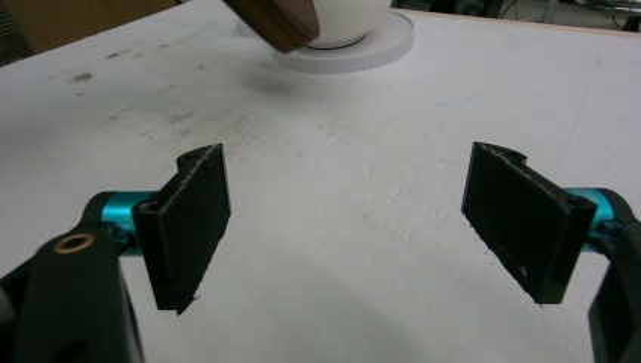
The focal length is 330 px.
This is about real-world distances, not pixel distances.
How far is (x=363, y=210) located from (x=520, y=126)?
5.43 inches

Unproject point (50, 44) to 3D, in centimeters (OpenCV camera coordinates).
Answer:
(-126.2, -63.9, 152.9)

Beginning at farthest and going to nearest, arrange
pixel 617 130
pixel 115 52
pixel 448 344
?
1. pixel 115 52
2. pixel 617 130
3. pixel 448 344

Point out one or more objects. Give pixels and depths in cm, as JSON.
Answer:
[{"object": "bowl", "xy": [348, 15], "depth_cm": 30.4}, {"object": "pouch", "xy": [272, 18], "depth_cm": 23.1}]

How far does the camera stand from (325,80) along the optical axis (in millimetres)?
322

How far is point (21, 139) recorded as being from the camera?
1.008 ft

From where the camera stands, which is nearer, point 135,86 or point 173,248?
point 173,248

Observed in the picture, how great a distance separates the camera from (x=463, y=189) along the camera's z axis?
0.20m

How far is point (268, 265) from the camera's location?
17.2 cm

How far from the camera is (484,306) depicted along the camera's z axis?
5.67 inches

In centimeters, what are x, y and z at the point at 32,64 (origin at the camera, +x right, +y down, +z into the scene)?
(-41.2, -16.7, 46.8)

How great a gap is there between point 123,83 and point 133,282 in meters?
0.29

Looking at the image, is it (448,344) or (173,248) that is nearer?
(173,248)

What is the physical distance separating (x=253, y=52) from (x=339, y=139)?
222 millimetres

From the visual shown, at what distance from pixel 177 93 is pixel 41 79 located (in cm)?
22.9

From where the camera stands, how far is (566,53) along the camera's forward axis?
1.007ft

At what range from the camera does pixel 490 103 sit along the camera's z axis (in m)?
0.26

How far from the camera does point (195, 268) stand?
0.281 feet
